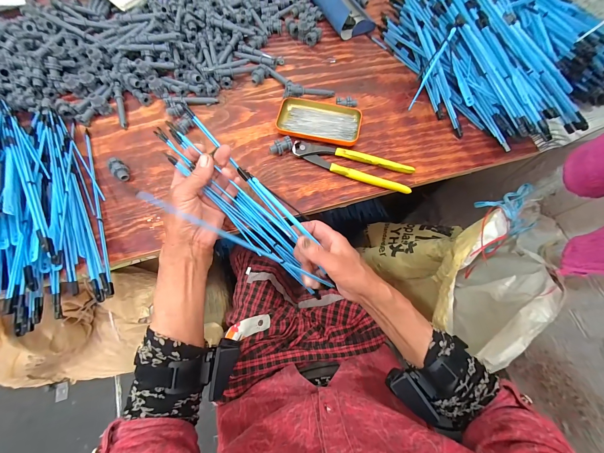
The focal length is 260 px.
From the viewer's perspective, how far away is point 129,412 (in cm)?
27.7

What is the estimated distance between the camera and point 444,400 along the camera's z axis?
1.071ft

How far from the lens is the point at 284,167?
44.1 cm

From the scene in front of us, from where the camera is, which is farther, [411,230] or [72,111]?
[411,230]

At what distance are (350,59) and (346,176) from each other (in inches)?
11.55

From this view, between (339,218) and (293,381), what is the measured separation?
0.68 m

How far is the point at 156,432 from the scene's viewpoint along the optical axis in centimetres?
26.1

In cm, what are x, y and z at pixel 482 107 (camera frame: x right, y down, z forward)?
(32.0, -21.1, 45.5)

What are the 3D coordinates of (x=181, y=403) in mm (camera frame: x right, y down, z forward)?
(-139, 204, 296)

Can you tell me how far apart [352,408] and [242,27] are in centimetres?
69.0

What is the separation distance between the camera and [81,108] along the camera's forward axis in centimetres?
47.4

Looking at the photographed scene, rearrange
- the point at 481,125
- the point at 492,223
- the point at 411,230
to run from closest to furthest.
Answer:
the point at 481,125, the point at 492,223, the point at 411,230

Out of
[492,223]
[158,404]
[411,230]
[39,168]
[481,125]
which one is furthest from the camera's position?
[411,230]

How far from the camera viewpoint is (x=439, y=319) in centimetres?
46.5

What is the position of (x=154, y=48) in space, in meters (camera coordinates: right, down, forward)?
(-0.285, -0.343, 0.496)

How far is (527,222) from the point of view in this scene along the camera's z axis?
0.63 m

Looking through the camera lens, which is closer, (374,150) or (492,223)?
(374,150)

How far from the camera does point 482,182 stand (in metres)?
0.87

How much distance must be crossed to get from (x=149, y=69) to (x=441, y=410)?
0.73 meters

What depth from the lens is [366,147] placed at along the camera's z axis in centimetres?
45.7

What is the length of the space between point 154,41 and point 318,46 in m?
0.33

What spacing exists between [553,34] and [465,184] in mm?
525

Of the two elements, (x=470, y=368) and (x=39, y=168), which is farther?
(x=39, y=168)
